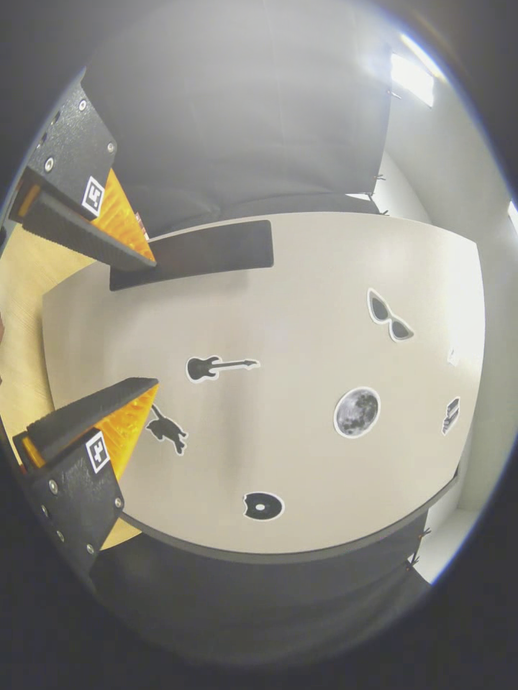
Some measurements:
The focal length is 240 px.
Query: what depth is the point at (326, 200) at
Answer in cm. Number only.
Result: 77.6
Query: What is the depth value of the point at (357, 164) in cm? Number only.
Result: 69.8
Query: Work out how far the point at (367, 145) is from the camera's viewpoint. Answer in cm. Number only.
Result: 59.9
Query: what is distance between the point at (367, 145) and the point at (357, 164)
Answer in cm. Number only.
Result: 11.8
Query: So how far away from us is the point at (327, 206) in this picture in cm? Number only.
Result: 76.1
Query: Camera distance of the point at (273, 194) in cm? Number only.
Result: 80.7
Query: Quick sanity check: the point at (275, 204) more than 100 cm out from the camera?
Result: no
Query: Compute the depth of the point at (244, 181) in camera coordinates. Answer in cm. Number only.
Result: 73.4
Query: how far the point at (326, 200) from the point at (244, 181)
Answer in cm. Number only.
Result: 38.4
